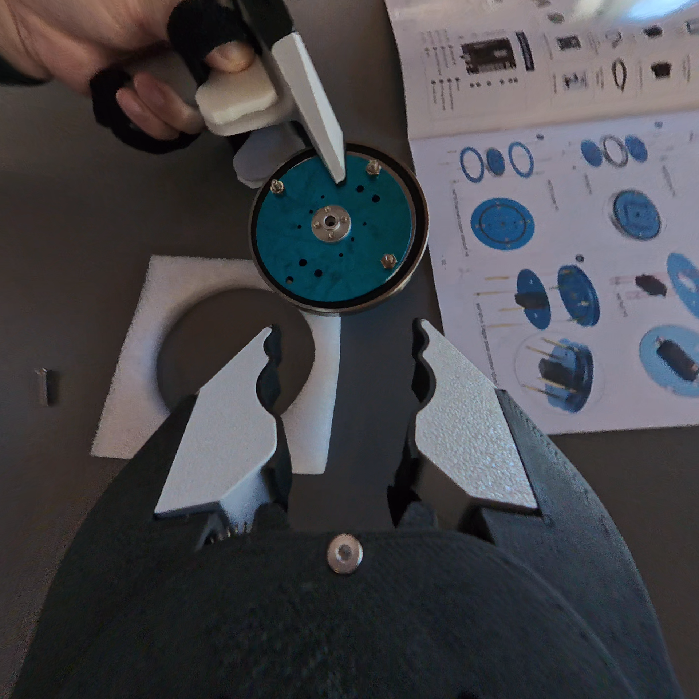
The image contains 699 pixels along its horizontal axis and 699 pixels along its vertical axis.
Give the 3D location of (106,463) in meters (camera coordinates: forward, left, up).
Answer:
(0.156, 0.129, -0.061)

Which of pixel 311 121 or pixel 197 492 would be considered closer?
pixel 197 492

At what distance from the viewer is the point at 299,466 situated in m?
0.150

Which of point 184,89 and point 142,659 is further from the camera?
point 184,89

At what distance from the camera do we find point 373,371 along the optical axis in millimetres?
165

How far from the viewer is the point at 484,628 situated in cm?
4.2

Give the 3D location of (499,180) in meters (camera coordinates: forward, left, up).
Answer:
(0.198, -0.101, 0.115)

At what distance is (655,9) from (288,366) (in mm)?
373

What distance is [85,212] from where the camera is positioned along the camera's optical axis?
0.210 m

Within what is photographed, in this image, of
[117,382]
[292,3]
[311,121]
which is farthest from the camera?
[292,3]

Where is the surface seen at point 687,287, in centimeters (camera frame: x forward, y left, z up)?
(17.0, -19.6, 3.6)

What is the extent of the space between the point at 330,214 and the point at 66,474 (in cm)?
19.4

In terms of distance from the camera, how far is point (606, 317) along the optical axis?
167 mm

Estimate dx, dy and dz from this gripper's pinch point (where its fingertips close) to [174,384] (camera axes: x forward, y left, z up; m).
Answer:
(0.015, 0.099, -0.033)

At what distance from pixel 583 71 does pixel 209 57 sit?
25.0 centimetres

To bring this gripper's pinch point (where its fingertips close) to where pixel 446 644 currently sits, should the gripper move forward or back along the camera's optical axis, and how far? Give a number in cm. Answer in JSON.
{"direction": "back", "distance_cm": 11.2}

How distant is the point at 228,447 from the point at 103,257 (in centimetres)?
20.3

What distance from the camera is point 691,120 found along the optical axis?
0.203 metres

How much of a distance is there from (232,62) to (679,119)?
293 mm

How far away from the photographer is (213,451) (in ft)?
0.238

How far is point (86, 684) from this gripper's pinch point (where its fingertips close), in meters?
0.132

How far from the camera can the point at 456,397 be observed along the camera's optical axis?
8.9 cm

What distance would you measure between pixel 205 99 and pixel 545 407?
0.233m

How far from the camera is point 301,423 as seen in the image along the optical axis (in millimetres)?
153

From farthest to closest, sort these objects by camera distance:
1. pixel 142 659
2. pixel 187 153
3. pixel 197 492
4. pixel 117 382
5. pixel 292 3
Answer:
pixel 292 3 > pixel 187 153 > pixel 117 382 > pixel 197 492 > pixel 142 659

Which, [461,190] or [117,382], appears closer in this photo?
[117,382]

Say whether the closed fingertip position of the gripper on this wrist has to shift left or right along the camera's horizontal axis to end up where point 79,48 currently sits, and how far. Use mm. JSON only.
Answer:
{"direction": "left", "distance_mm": 139}
